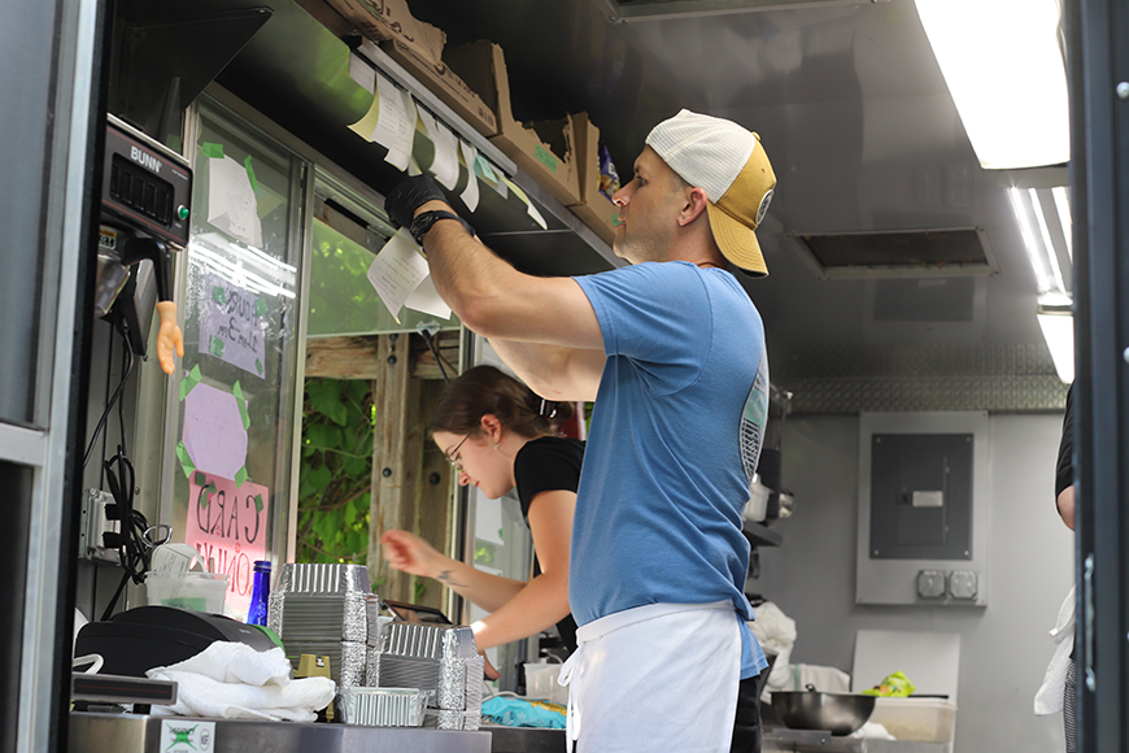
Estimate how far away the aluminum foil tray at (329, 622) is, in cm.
205.5
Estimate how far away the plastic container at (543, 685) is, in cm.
347.3
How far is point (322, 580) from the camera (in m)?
2.066
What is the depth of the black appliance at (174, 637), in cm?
190.7
